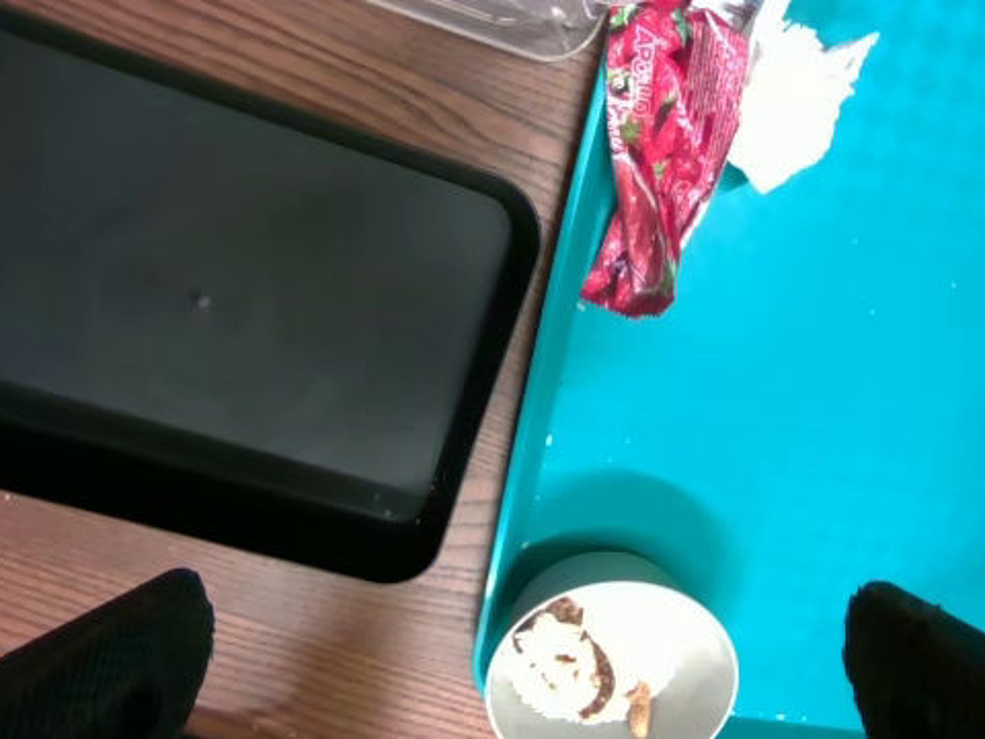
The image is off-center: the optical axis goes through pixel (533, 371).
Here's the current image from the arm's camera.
**Question:** Could you estimate how far the red wrapper is from the gripper's fingertips in each direction? Please give signed x, y, z in millimeters, where the axes are x right, y down, z forward.
**Answer:** (50, -108, 174)

**Question:** Along the camera's axes (x right, y down, z forward), how many millimeters is the white tissue from the gripper's fingertips in x, in y, and in z? Make each value positive if it lies on that axis's positive side of the fingertips.
**Answer:** (100, -138, 163)

